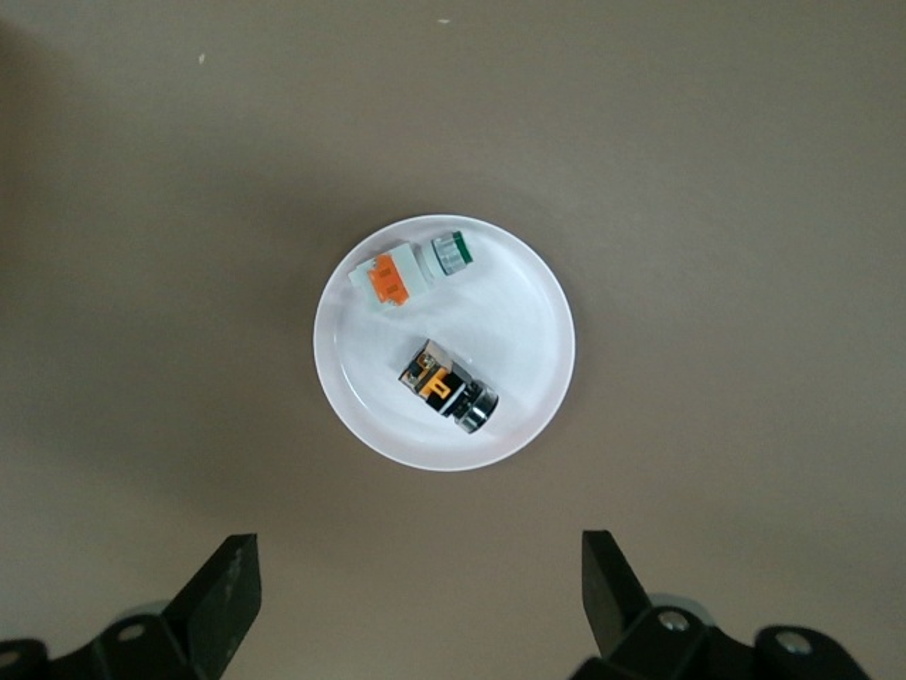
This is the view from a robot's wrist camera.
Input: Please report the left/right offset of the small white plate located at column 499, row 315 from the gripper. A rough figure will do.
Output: Right by 4 cm
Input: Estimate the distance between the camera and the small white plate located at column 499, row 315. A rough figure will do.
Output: 39 cm
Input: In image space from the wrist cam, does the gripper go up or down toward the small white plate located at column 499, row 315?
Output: Up
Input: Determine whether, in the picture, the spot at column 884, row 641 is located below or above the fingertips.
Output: Below
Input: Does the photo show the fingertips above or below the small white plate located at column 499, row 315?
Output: Below
